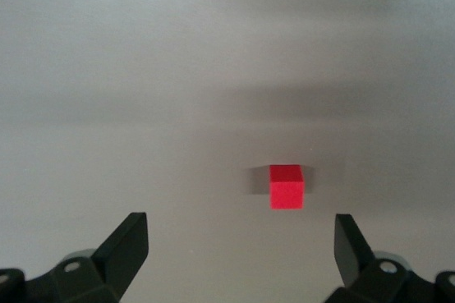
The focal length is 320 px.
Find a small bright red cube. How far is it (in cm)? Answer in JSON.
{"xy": [287, 184], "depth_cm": 32.5}
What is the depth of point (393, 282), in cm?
9.7
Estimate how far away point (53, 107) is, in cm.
33.3
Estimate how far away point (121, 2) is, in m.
0.295
